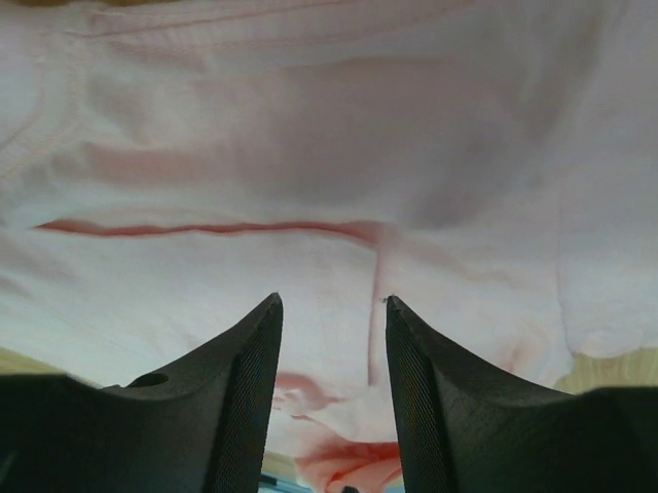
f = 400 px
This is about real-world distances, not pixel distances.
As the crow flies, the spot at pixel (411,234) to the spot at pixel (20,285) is 7.6 in.
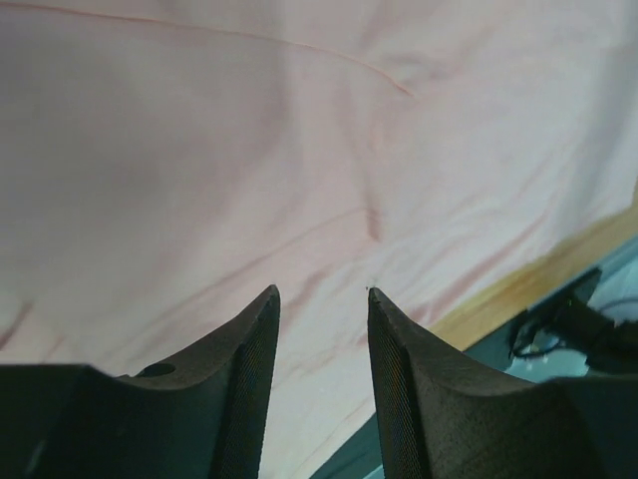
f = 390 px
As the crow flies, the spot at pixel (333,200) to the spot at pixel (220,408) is 6.9 in.
